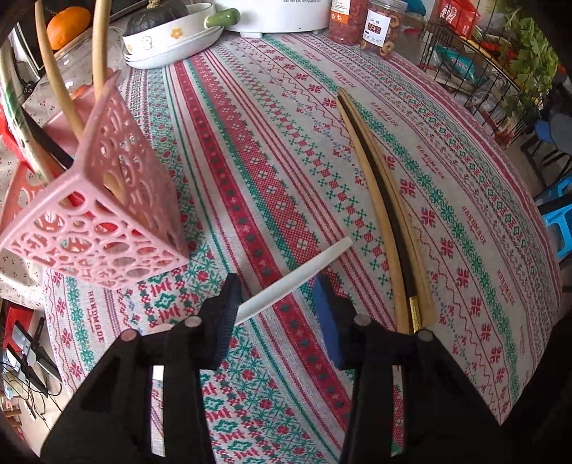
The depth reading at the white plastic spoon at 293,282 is 11.6 cm.
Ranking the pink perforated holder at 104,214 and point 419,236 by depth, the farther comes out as point 419,236.
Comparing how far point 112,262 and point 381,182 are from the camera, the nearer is point 112,262.
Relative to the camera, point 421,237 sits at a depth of 13.3 cm.
